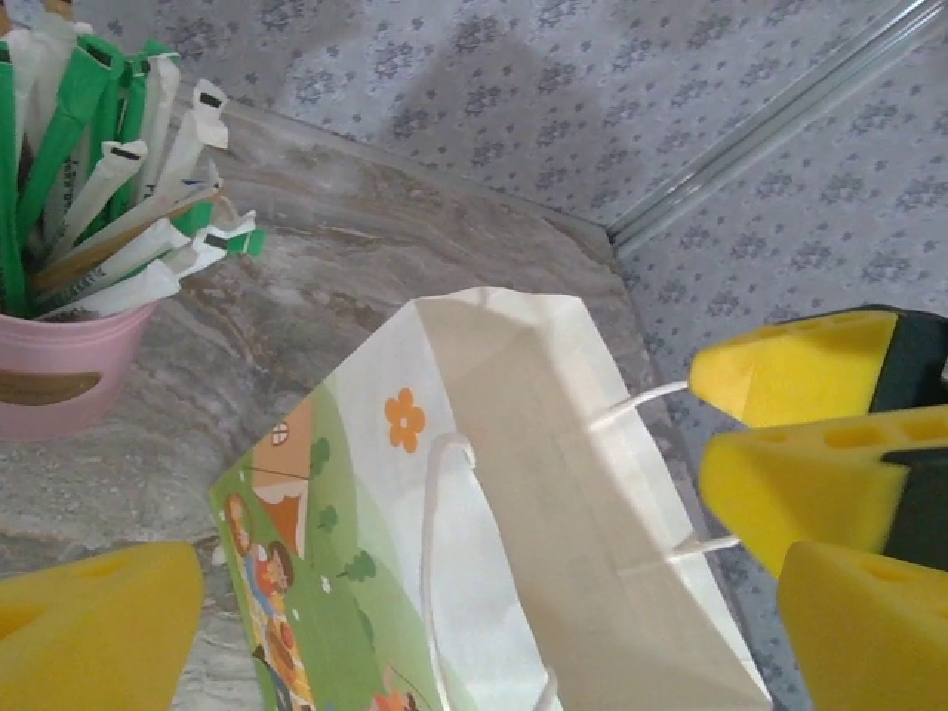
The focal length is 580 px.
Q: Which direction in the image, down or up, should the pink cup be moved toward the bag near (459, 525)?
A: down
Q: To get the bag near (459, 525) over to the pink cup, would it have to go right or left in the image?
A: left
